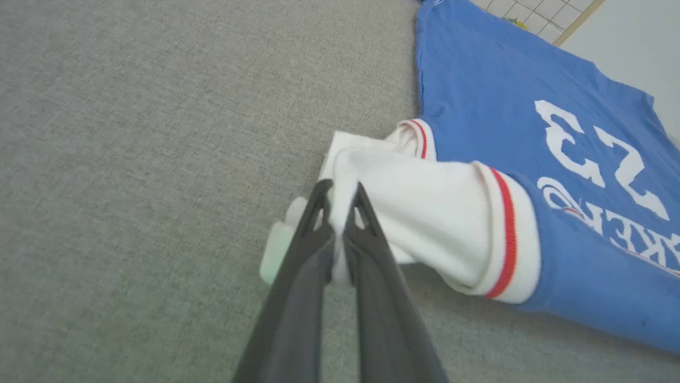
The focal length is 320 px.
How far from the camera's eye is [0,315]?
0.325 ft

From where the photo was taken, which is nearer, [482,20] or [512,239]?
[512,239]

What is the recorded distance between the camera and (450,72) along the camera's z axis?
0.813 feet

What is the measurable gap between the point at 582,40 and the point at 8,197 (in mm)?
1272

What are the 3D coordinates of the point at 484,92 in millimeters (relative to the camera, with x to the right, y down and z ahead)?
(117, -80, 256)

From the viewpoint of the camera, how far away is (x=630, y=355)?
18.1 centimetres

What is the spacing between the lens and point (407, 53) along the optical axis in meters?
0.25

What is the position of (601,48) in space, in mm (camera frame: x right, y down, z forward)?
(791, -430, 934)

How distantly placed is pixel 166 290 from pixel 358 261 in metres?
0.08

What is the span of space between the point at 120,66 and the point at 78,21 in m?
0.04

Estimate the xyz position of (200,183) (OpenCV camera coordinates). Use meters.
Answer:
(-0.062, -0.004, 0.139)

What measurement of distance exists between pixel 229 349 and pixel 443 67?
9.30 inches

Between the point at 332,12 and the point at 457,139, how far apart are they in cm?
13.9

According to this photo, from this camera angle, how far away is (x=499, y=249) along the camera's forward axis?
0.12 meters

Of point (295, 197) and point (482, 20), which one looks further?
point (482, 20)

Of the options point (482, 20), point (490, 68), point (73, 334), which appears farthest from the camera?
point (482, 20)

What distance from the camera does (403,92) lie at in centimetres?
21.7

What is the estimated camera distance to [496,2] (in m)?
0.75

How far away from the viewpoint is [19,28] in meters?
0.14

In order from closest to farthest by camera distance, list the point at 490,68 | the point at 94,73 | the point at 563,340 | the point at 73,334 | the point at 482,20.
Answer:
1. the point at 73,334
2. the point at 94,73
3. the point at 563,340
4. the point at 490,68
5. the point at 482,20

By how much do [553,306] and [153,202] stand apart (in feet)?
0.56

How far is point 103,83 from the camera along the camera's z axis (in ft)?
0.47

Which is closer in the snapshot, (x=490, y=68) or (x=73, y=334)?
(x=73, y=334)
